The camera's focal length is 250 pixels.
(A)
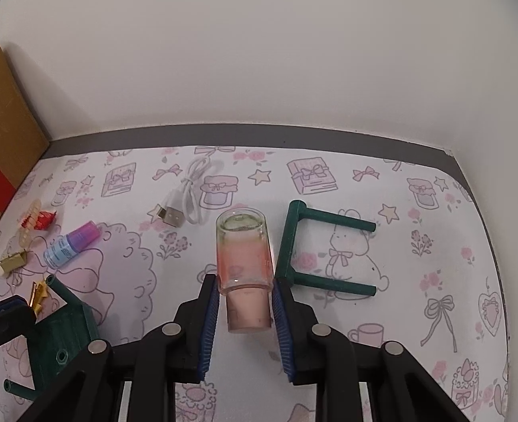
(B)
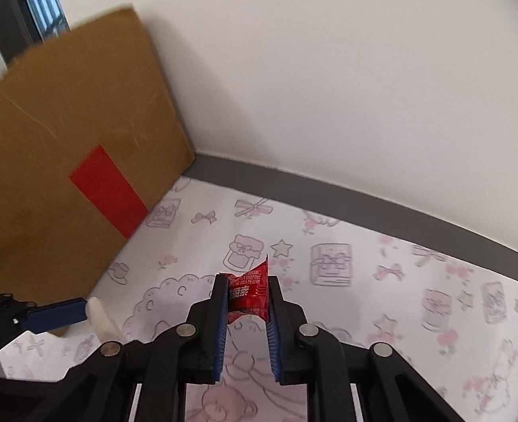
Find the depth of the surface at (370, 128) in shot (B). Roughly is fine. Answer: ~19 cm
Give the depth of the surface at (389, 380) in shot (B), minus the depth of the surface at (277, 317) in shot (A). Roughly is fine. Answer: -5 cm
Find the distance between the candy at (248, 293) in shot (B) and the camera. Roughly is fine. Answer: ~11 cm
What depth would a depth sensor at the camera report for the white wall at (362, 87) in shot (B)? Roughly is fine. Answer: ~17 cm
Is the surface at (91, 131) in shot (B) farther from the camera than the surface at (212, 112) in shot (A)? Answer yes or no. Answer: no
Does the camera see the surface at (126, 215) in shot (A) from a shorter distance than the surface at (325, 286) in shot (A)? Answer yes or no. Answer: no
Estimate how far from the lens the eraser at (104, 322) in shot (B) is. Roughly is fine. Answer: ~13 cm
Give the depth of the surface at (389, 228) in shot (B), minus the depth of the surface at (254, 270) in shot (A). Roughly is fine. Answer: 11 cm
